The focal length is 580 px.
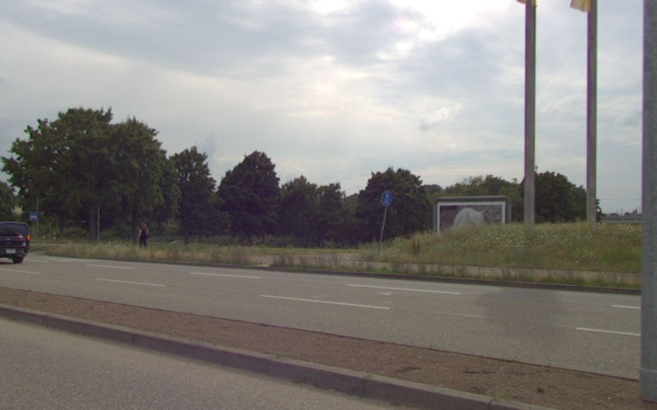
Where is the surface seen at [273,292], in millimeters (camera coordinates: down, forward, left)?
(2013, 13721, 1336)

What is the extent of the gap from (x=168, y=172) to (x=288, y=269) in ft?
149

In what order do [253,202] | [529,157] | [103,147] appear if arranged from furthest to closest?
[253,202] → [103,147] → [529,157]

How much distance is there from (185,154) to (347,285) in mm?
59239

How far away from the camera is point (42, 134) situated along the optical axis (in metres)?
47.9

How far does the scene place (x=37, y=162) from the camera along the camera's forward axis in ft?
152

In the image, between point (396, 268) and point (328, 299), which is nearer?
point (328, 299)

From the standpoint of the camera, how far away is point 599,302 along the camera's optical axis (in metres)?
12.9

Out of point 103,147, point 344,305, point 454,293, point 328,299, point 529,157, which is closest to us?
point 344,305

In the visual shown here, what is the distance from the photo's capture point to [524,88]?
1179 inches

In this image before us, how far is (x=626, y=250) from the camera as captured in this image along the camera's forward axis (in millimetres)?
20827

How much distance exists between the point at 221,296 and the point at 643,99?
945 centimetres

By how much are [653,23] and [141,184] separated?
52059 millimetres

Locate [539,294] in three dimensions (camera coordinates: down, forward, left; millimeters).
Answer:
(2106, 14807, -5020)

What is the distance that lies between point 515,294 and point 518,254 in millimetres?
11336

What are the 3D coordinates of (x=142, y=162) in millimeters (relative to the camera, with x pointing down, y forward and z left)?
(-3968, 55004, 18089)

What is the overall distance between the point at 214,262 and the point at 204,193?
55.3m

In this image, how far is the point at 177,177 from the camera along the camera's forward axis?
208 ft

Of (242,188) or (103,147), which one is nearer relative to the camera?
(103,147)

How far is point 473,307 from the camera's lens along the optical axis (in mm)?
11399

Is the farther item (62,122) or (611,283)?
(62,122)

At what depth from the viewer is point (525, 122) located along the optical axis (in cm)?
2993

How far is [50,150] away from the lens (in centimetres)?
4906
